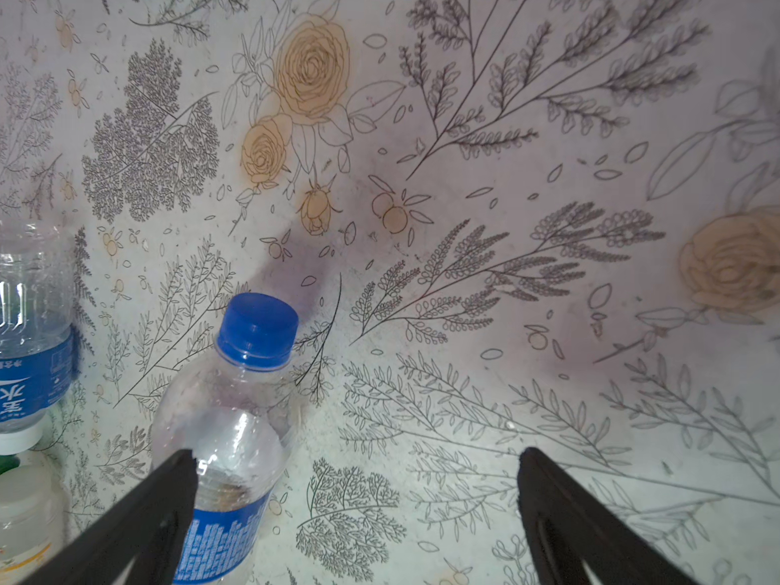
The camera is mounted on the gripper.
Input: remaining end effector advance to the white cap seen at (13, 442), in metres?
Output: Around 0.111 metres to go.
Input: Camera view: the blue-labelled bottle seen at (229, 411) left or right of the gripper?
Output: Should be left.
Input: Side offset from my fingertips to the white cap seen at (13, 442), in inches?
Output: 10.0 inches to the left to line up with the white cap seen at (13, 442).
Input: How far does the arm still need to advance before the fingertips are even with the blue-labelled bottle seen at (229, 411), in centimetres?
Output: Looks like 4.3 centimetres.
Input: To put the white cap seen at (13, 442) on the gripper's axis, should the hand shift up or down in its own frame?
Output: To aim directly at the white cap seen at (13, 442), the end effector must shift, in its own frame, down.
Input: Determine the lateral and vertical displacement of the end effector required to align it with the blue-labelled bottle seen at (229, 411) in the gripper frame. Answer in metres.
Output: The in-plane displacement from the gripper axis to the blue-labelled bottle seen at (229, 411) amounts to 0.054 metres to the left and 0.024 metres down.
